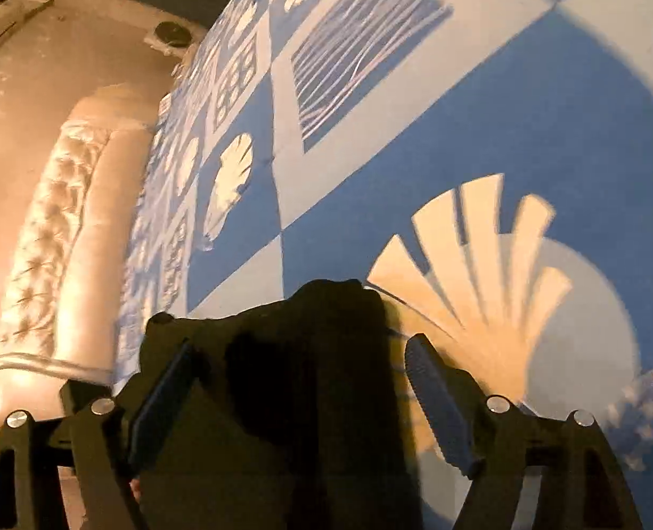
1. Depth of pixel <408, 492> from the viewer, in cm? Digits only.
11
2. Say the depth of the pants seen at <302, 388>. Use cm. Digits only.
14
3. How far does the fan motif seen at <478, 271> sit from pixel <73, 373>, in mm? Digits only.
1308
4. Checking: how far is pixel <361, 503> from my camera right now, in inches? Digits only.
4
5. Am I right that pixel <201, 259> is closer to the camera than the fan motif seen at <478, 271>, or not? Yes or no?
No.
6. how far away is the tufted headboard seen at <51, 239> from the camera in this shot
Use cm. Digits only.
106
